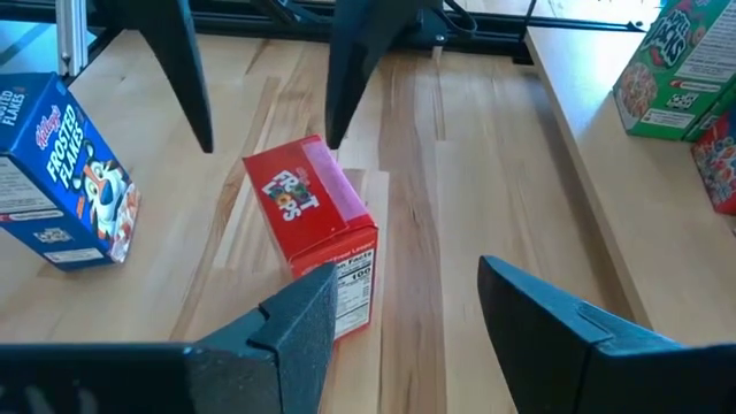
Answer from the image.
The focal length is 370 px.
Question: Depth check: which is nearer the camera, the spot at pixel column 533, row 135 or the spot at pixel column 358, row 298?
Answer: spot at pixel column 358, row 298

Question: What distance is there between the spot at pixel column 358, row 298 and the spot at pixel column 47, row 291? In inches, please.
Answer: 9.1

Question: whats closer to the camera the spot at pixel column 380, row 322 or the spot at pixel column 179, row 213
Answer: spot at pixel column 380, row 322

